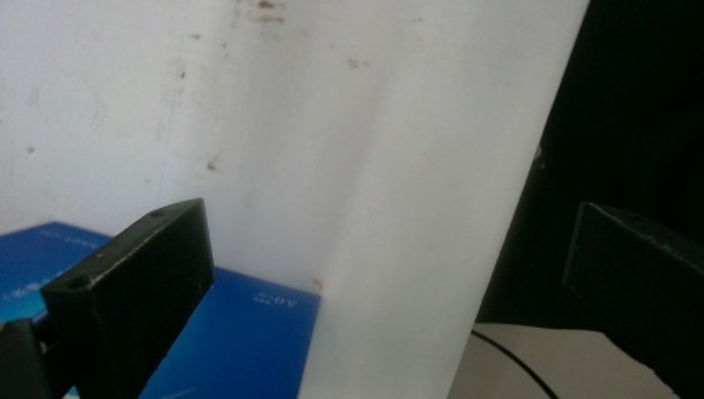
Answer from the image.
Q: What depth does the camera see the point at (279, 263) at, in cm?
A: About 31.8 centimetres.
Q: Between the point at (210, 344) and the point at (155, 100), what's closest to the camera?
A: The point at (210, 344).
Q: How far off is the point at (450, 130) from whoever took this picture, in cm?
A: About 29.3 centimetres.
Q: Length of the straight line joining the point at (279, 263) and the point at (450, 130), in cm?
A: About 18.4 centimetres.
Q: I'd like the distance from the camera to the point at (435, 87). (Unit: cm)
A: About 28.6 centimetres.
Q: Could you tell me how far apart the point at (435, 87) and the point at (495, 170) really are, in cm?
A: About 8.4 centimetres.
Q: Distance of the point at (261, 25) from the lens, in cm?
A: About 28.0 centimetres.
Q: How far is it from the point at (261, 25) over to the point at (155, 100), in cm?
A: About 10.6 centimetres.
